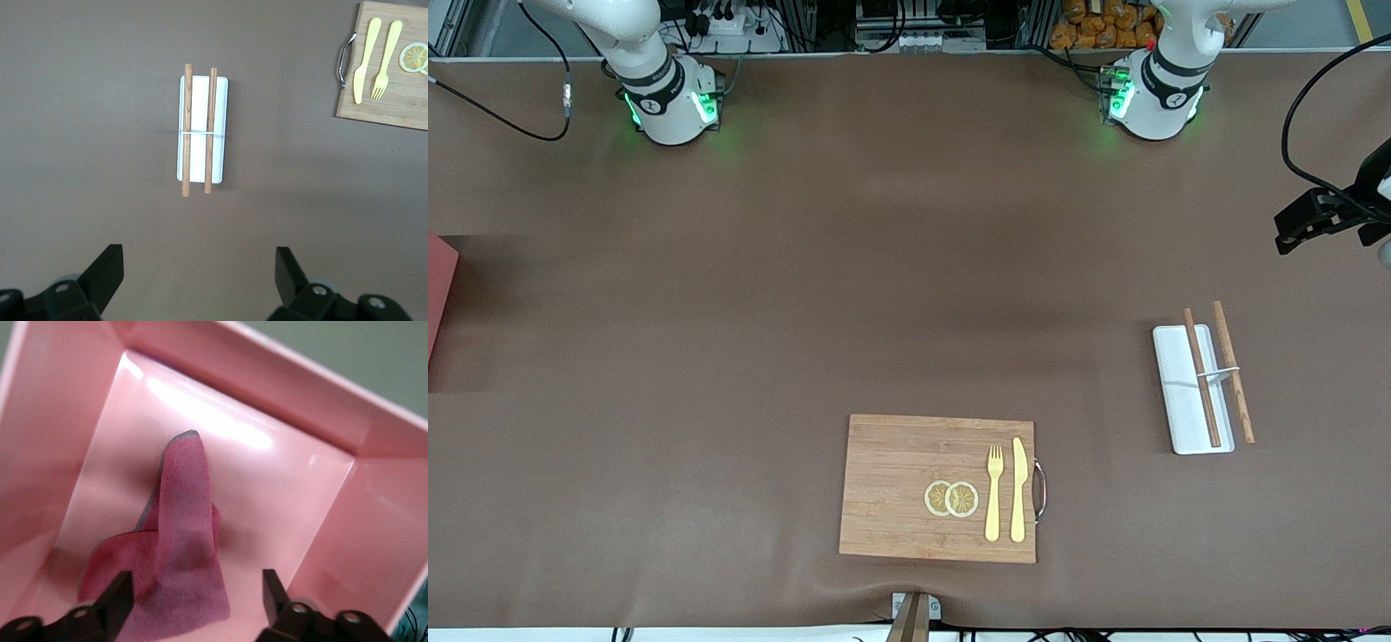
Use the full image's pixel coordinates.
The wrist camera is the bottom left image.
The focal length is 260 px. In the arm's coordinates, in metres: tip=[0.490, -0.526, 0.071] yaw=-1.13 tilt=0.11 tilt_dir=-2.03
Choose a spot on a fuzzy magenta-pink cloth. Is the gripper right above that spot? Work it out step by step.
Fuzzy magenta-pink cloth: at (181, 549)
Where the gripper would land: (198, 565)
Offset right in the image ≈ -0.011 m
Offset up in the image ≈ 0.011 m
Image right, in the arm's axes = (cos(yaw), sin(yaw)) = (cos(-1.13), sin(-1.13)) = (0.427, -0.904)
Image up, in the arm's axes = (-sin(yaw), cos(yaw)) = (0.904, 0.427)
Move = offset right × image right + offset up × image up = -0.011 × (0.427, -0.904) + 0.011 × (0.904, 0.427) = (0.005, 0.015) m
Goal = tip + move = (0.490, -0.526) + (0.005, 0.015) = (0.495, -0.511) m
Length of the move = √(0.005² + 0.015²) = 0.016 m
Lined up (within 0.02 m)? 0.016 < 0.02, so yes
